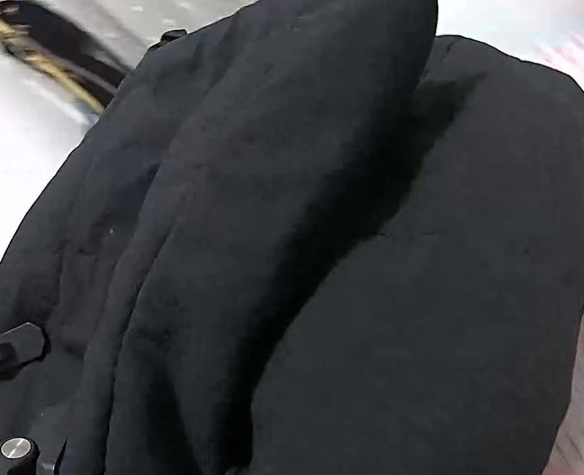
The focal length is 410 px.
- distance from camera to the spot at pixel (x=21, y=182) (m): 1.55
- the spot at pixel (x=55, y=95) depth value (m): 1.87
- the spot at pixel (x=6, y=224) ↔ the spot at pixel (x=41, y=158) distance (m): 0.45
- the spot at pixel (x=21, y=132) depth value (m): 1.65
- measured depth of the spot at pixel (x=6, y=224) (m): 1.40
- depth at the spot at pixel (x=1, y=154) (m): 1.51
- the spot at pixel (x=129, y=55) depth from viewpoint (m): 1.90
